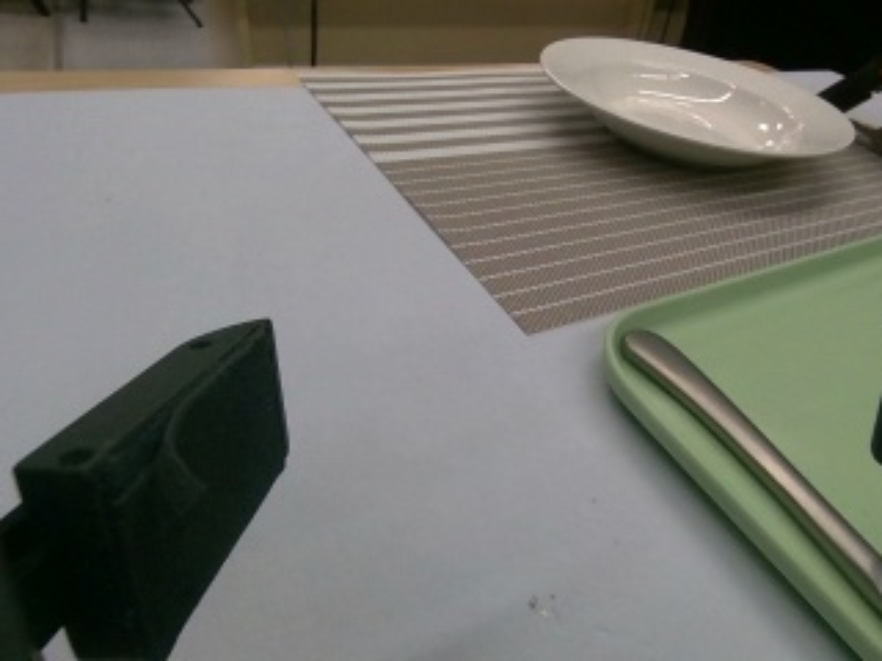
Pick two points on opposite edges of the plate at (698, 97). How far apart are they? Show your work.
Actual size: about 19.2 cm
Edges: (548, 73), (851, 145)
Size in pixels = sqrt((851 - 548)^2 + (145 - 73)^2) = 311 px
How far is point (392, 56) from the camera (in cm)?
157.6
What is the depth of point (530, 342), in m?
0.227
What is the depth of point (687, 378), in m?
0.208
